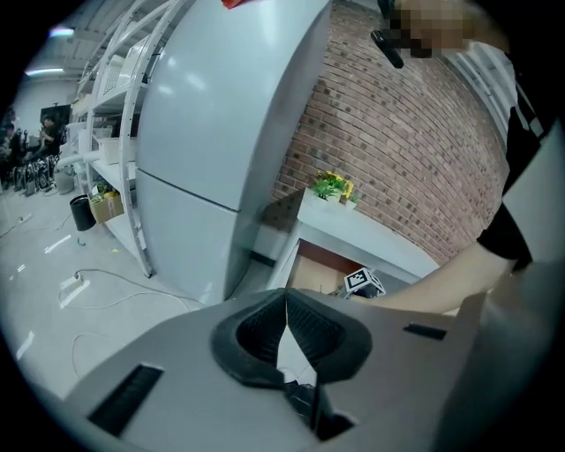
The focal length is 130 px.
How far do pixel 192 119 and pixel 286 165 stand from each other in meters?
0.647

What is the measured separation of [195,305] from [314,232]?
2.623 feet

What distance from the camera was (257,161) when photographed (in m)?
0.335

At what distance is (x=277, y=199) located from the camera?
37.30 inches

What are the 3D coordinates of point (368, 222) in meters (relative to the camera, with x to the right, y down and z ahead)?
(0.513, -0.017, 0.716)

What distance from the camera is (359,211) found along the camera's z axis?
87.5 cm

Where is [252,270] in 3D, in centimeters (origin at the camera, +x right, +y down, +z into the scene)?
(-24.6, 38.0, 106.0)

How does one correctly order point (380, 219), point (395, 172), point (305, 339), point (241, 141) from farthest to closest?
point (380, 219) > point (395, 172) > point (241, 141) > point (305, 339)

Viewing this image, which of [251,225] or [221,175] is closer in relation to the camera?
[221,175]

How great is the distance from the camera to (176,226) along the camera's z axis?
0.415 m

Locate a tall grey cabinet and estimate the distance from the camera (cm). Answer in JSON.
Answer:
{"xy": [221, 132], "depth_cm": 26.8}

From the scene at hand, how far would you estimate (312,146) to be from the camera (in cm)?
75.9

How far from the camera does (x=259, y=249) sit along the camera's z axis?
1127 millimetres

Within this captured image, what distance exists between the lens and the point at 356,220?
23.28 inches

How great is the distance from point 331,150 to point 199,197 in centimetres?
78.3

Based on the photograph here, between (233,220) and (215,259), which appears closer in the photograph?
(233,220)

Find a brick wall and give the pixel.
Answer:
(415, 149)

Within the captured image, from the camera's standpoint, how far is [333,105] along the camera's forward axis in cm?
62.9

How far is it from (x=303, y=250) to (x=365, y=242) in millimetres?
243
